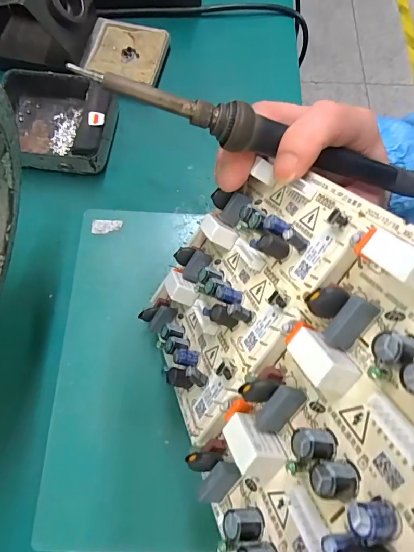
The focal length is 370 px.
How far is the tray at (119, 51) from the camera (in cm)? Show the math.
Edges: (89, 40), (166, 59)
Physical size ~ 7.2 cm
Size in the image = sqrt((166 - 89)**2 + (59 - 40)**2) = 79 px
Distance from the camera = focal length * physical size / size in the image = 370 * 7.2 / 79 = 33.7 cm
